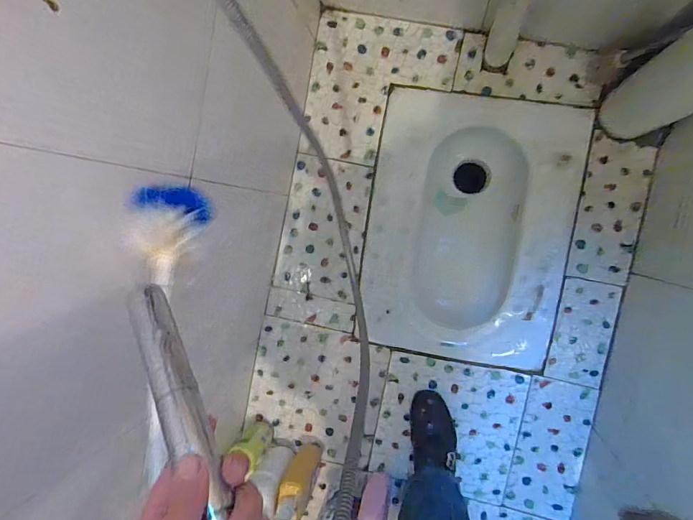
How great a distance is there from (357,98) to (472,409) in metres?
0.713

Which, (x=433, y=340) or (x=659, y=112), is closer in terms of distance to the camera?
(x=659, y=112)

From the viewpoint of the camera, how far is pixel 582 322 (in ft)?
2.627

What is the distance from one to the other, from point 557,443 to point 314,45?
38.80 inches

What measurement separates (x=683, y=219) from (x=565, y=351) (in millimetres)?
328

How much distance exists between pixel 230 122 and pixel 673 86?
28.66 inches

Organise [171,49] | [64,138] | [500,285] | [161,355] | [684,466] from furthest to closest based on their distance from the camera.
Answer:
[500,285] → [684,466] → [171,49] → [64,138] → [161,355]

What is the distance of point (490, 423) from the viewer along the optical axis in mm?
868

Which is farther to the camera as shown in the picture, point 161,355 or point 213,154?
point 213,154

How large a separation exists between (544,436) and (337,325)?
50.6 centimetres

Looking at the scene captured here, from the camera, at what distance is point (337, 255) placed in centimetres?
90.3

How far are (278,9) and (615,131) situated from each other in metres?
0.644

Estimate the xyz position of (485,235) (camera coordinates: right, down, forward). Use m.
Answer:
(0.317, -0.057, 0.908)

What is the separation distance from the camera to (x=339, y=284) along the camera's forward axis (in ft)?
2.982

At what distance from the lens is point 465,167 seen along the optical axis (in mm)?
979

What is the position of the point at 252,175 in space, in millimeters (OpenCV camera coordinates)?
(-168, -153, 754)

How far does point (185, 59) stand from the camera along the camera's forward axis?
0.455 meters

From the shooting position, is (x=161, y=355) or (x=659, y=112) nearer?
(x=161, y=355)

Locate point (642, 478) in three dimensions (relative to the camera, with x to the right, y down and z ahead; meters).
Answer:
(0.545, 0.403, 0.708)

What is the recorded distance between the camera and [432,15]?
0.805 m

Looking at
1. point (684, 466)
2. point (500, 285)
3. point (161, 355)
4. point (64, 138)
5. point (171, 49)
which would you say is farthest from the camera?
point (500, 285)

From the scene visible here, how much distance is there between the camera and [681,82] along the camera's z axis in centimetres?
61.7

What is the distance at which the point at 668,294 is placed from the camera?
0.652m
